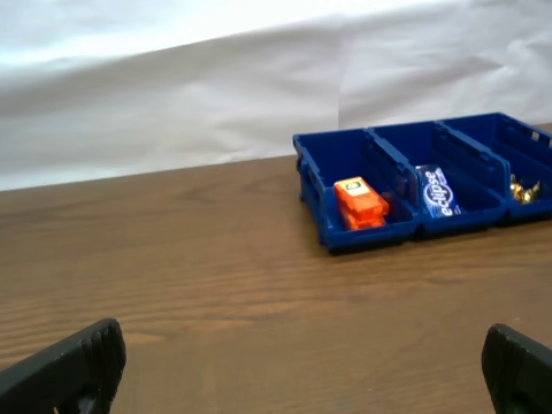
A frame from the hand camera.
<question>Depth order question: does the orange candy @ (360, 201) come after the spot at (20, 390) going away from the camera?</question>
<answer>Yes.</answer>
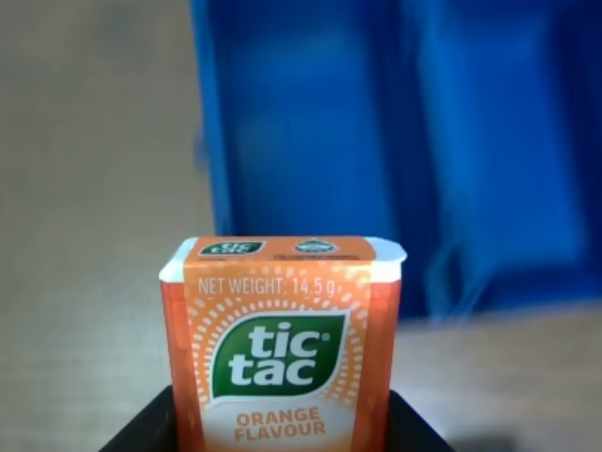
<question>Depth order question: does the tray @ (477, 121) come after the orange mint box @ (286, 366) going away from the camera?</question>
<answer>Yes.</answer>
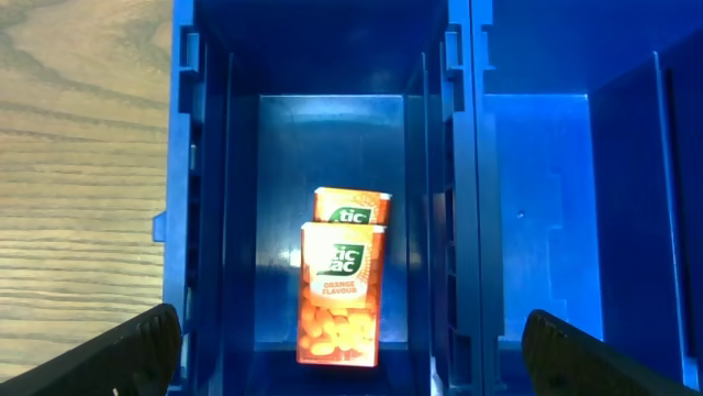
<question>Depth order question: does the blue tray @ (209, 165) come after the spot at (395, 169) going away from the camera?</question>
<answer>No.</answer>
